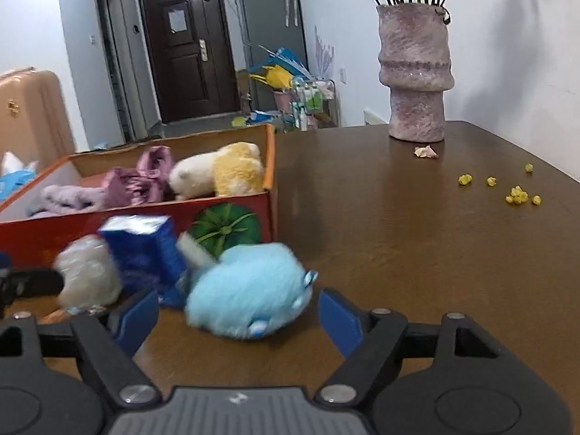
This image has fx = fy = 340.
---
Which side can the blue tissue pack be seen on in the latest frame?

Left.

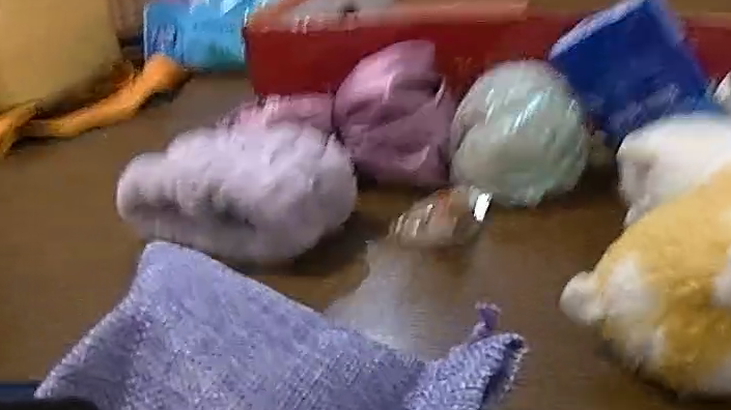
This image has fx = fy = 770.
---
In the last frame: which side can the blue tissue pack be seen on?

Right.

